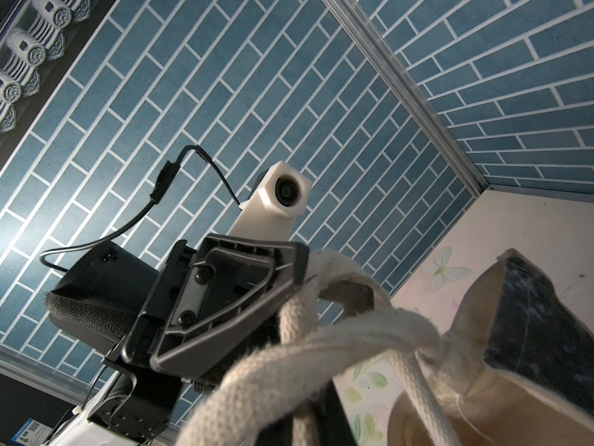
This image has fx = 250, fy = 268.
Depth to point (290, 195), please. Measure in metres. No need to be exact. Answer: 0.17 m
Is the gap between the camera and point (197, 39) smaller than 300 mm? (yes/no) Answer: no
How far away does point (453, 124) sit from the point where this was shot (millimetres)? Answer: 584 mm
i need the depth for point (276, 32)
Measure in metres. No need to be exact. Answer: 0.53 m
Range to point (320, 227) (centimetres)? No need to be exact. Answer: 64 cm
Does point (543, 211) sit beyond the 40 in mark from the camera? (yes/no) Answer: no
